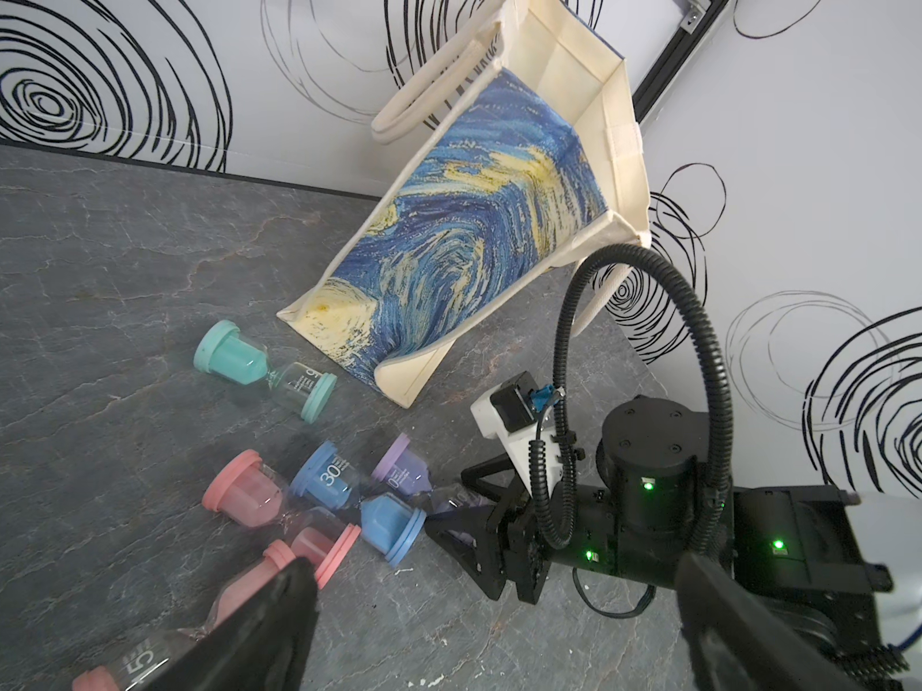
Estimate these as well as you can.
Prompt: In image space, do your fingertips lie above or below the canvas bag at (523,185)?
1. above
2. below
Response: 2.

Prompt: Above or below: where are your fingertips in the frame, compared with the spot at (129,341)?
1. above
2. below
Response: 2.

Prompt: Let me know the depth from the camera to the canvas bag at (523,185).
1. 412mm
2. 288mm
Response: 2.

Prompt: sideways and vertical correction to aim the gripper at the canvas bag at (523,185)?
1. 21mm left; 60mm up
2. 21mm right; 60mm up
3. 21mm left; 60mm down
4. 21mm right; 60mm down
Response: 2.

